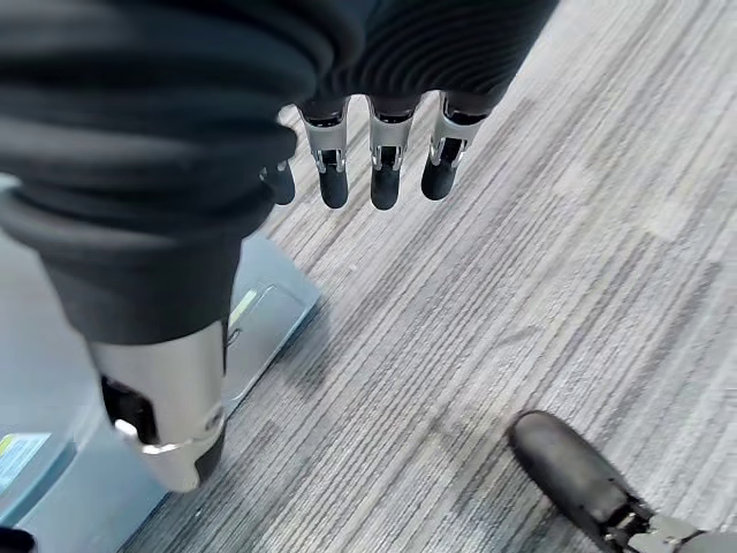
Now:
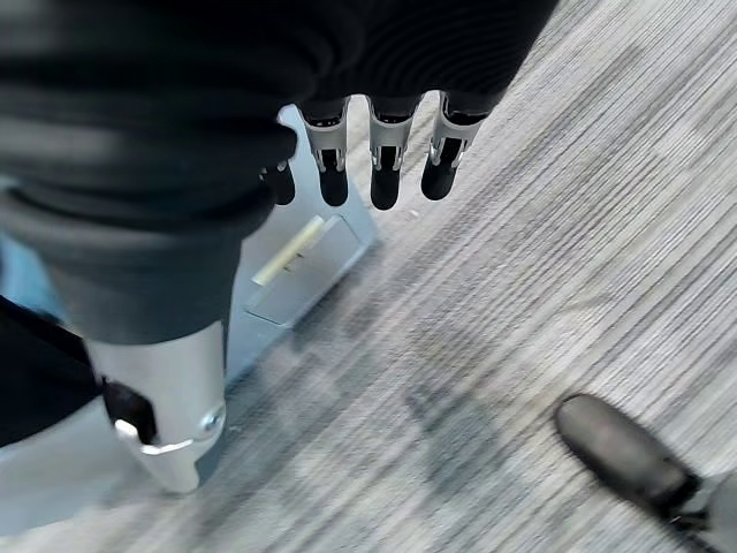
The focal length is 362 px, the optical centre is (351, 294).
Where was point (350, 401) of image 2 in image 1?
[313, 466]
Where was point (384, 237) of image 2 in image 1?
[328, 294]
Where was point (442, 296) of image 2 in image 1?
[388, 345]
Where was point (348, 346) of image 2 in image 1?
[305, 408]
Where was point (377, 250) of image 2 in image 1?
[322, 307]
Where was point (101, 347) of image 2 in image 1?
on the gripper
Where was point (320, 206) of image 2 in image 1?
[250, 290]
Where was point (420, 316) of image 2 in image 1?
[371, 367]
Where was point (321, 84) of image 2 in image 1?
on the gripper
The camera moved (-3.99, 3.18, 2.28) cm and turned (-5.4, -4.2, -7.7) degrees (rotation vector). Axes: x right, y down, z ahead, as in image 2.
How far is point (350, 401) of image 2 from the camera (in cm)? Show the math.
Match in image 1: (313, 466)
Lens distortion: small
Corrected for the turn = (313, 466) rotated by (5.4, 4.2, 7.7) degrees = (321, 420)
Parallax in x = 321 − 350 = -29 px
Pixels from centre = 321 − 351 = -30 px
Depth = (focal length × move right − pixels from centre × move ahead) / parallax = (362 × (-3.99) − (-30) × 2.28) / (-29) = (-1444.38 − (-68.4)) / (-29) = -1375.98 / (-29) = 47.4 cm
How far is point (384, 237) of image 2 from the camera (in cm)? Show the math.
Match in image 1: (328, 294)
Lens distortion: small
Corrected for the turn = (328, 294) rotated by (5.4, 4.2, 7.7) degrees = (357, 259)
Parallax in x = 357 − 384 = -27 px
Pixels from centre = 357 − 351 = 6 px
Depth = (focal length × move right − pixels from centre × move ahead) / parallax = (362 × (-3.99) − 6 × 2.28) / (-27) = (-1444.38 − 13.68) / (-27) = -1458.06 / (-27) = 54.0 cm
